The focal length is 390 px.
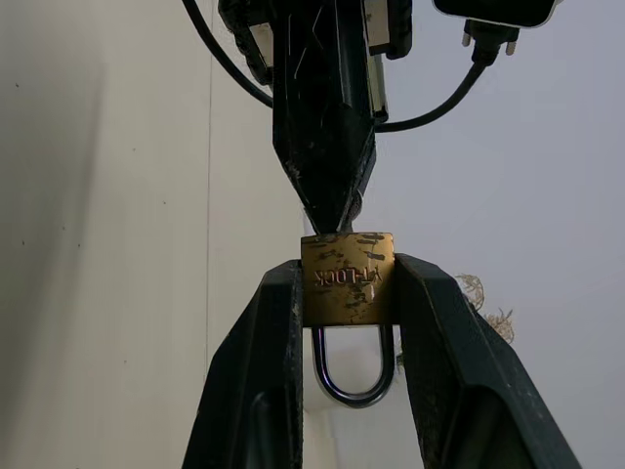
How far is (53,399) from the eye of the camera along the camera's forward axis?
0.597 ft

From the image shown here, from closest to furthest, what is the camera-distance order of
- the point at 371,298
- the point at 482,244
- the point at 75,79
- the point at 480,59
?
the point at 371,298 → the point at 480,59 → the point at 75,79 → the point at 482,244

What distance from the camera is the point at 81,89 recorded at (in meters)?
0.248

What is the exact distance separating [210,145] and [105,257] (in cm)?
20.0

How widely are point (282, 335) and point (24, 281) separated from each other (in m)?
0.174

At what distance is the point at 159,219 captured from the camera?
0.295 metres

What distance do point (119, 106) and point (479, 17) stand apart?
0.246m

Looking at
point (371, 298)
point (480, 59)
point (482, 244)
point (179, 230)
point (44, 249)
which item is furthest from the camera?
point (482, 244)

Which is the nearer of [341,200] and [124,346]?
[341,200]

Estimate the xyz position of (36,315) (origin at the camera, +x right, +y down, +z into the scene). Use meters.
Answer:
(-0.132, 0.039, 0.185)

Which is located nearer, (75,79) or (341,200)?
(341,200)

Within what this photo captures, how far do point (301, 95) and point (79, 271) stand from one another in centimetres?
18.0

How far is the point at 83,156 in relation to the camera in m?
0.237

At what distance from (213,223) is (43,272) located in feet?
0.622

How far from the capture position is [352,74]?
0.331 feet

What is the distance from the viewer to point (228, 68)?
0.654 feet

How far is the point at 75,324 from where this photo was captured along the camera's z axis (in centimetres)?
20.5

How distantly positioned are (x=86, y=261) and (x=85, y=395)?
0.241 feet

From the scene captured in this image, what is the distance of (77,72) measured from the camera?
247 millimetres

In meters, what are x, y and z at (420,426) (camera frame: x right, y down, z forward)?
(0.022, 0.038, 0.076)

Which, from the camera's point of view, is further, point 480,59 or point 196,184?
point 196,184

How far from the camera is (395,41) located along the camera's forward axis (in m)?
0.130

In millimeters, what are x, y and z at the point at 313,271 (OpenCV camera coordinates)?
(2, 9, 95)
